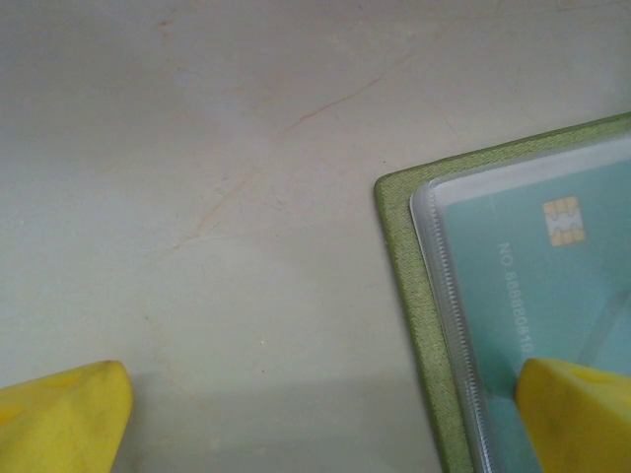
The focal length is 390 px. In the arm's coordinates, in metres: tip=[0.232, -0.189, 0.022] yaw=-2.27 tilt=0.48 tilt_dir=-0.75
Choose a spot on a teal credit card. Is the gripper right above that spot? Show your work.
Teal credit card: pixel (539, 246)
Spot straight below the gripper: (321, 368)
Gap right in the image ~ 0.055 m
Gap up in the image ~ 0.031 m
Image right, in the arm's axes = (cos(yaw), sin(yaw)) = (cos(-2.27), sin(-2.27)) = (-0.644, -0.765)
Image up, in the arm's axes = (-sin(yaw), cos(yaw)) = (0.765, -0.644)
Move = gap right * image right + gap up * image up = 0.055 * (-0.644, -0.765) + 0.031 * (0.765, -0.644) = (-0.012, -0.062) m
New position = tip + move = (0.232, -0.189) + (-0.012, -0.062) = (0.220, -0.251) m
Distance to move = sqrt((-0.012)**2 + (-0.062)**2) = 0.063 m
Lined up (within 0.02 m)? 0.063 >= 0.02, so no
